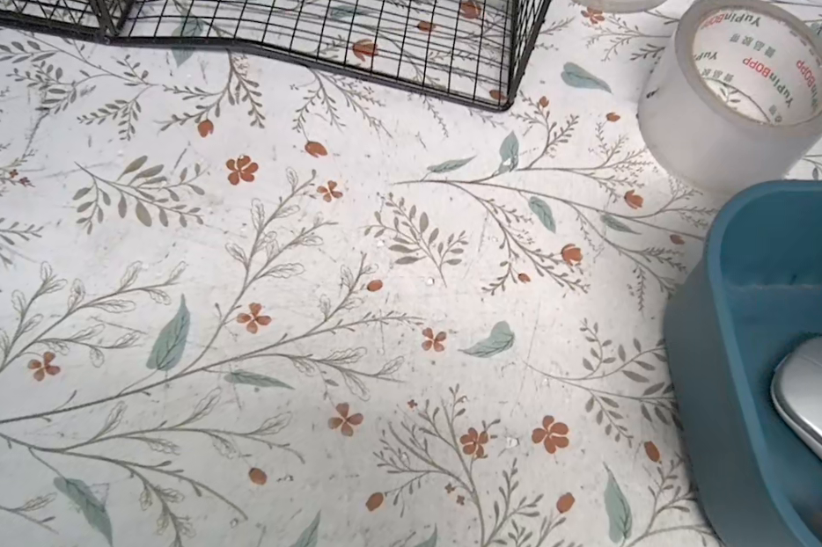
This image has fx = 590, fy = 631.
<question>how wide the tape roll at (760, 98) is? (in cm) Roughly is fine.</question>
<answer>9 cm.</answer>
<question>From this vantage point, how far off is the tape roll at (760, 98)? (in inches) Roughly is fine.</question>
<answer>14 in.</answer>
